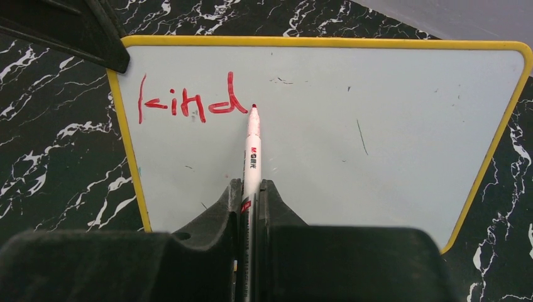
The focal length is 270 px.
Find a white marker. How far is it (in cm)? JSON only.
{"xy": [252, 178], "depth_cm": 13.9}
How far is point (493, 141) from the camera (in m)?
0.22
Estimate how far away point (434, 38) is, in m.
0.49
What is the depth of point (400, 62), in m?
0.19
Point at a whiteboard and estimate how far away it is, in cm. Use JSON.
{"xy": [385, 111], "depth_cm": 20.2}
